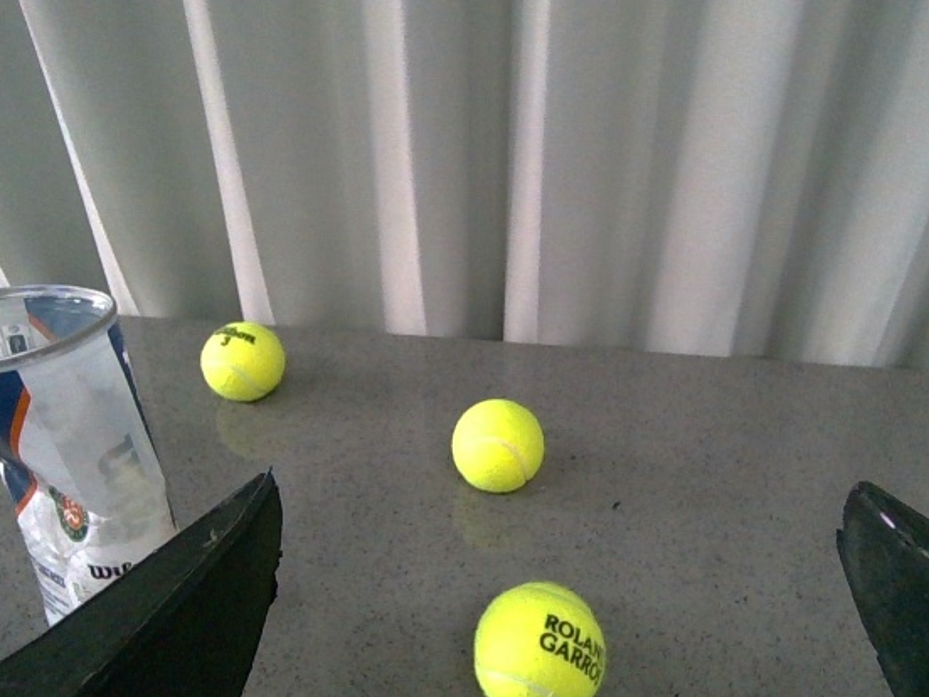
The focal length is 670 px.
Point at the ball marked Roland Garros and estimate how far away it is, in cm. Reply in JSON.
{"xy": [541, 652], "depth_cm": 31.0}
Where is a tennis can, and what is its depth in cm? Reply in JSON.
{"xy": [59, 438], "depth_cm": 26.2}
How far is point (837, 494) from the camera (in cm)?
50.6
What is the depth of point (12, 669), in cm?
6.3
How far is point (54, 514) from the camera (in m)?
0.283
